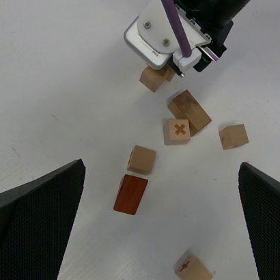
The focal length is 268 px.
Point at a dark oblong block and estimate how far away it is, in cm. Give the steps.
Pixel: (190, 111)
Opposite edges: (175, 96), (202, 128)
Size in pixels = sqrt((202 - 175)^2 + (128 - 96)^2) = 42 px
Real size ≈ 6.0 cm
Distance = focal length * real size / size in pixels = 268 * 6.0 / 42 = 38.3 cm
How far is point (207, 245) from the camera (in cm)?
36.7
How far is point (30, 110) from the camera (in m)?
0.350
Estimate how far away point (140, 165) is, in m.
0.342
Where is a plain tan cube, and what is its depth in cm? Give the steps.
Pixel: (141, 159)
Opposite edges: (138, 172), (145, 147)
Size in pixels = sqrt((145 - 138)^2 + (172 - 147)^2) = 26 px
Real size ≈ 3.4 cm
Distance = focal length * real size / size in pixels = 268 * 3.4 / 26 = 35.0 cm
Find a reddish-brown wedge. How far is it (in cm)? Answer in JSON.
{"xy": [131, 194], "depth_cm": 33.7}
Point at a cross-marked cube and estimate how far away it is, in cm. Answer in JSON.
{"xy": [177, 130], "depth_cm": 37.0}
